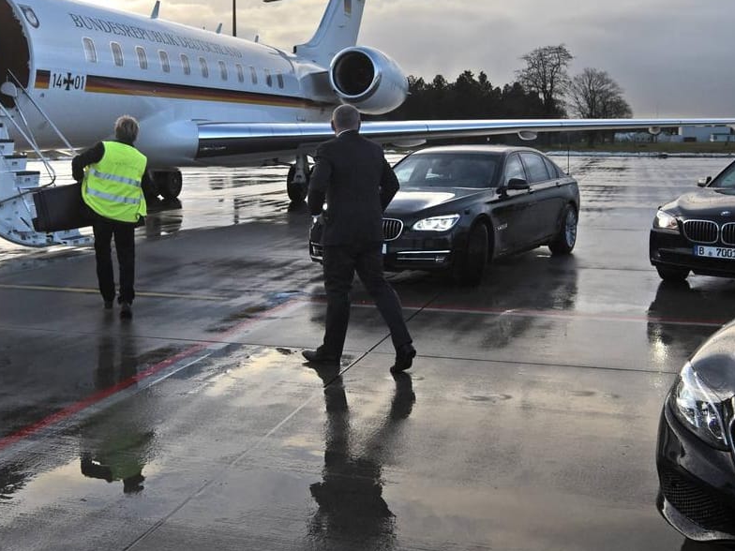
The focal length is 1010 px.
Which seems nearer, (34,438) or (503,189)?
(34,438)

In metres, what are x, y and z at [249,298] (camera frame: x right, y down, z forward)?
(-1.20, 0.23, 10.26)

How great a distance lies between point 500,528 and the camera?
443 cm

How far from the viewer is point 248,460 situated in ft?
17.2

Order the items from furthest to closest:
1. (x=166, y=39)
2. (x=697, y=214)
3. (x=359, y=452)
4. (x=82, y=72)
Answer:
(x=166, y=39) → (x=82, y=72) → (x=697, y=214) → (x=359, y=452)

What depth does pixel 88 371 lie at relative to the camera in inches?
280

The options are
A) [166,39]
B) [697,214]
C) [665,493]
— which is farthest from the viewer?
[166,39]

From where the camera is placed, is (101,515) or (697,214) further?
(697,214)

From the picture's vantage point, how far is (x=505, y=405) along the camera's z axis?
21.1 ft

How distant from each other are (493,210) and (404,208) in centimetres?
109

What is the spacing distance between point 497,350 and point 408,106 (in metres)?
73.1

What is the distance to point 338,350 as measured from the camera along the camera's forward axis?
7366 millimetres

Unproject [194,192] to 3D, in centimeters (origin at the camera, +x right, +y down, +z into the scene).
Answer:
(-482, -231, 2796)

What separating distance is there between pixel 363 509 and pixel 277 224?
13.8 meters

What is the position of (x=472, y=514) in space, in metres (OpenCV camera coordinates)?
(0.46, 1.07, 4.58)

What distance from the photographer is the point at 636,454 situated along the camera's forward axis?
5.51 meters

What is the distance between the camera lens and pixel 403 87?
25267mm

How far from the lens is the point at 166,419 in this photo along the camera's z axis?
19.6 feet

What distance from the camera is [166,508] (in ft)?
14.9

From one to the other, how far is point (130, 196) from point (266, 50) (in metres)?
15.7

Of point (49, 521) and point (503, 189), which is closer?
point (49, 521)

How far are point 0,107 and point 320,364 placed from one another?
8.62 meters

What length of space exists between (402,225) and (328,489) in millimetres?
6011
